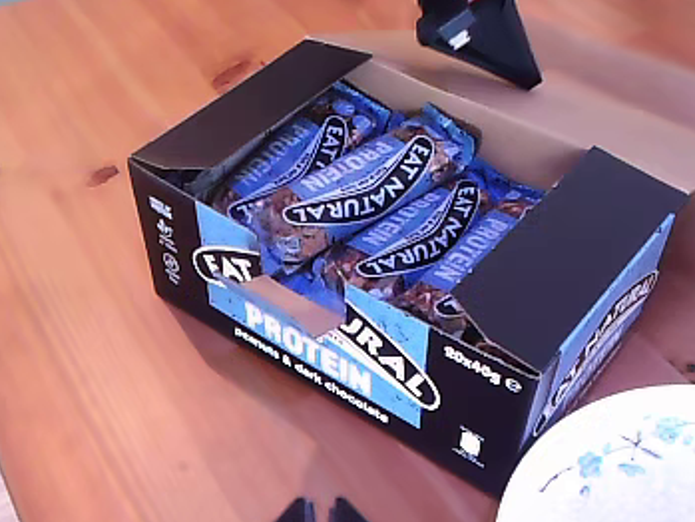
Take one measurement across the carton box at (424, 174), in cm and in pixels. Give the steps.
Real size ≈ 23.2 cm
Edge pixels: (258, 72), (641, 307)
Apparent size = √((641 − 258)² + (307 − 72)²) = 449 px
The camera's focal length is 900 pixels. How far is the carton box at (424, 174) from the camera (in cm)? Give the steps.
Depth = focal length × real size ÷ apparent size = 900 × 23.2 ÷ 449 = 46.5 cm
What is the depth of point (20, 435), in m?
0.44
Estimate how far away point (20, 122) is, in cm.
62.4
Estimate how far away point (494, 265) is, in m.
0.38
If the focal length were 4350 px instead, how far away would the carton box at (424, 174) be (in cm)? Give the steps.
Depth = focal length × real size ÷ apparent size = 4350 × 23.2 ÷ 449 = 224.8 cm
